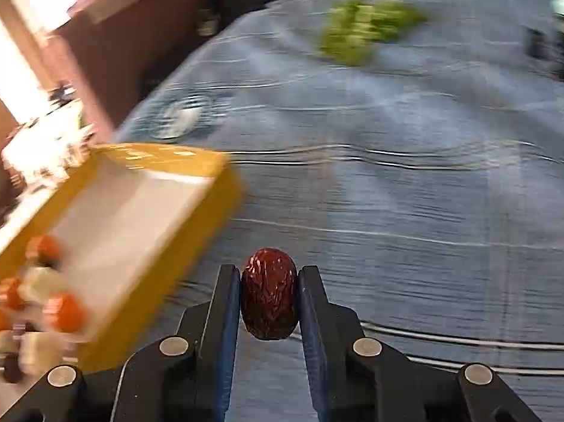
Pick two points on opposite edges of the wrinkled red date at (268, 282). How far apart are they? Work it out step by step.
Real span ≈ 3.1 cm
Edge pixels: (267, 247), (270, 340)
Span in pixels = √((270 - 267)² + (340 - 247)²) = 93 px
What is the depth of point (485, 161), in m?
0.251
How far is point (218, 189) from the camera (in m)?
0.307
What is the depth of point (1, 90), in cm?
255.5
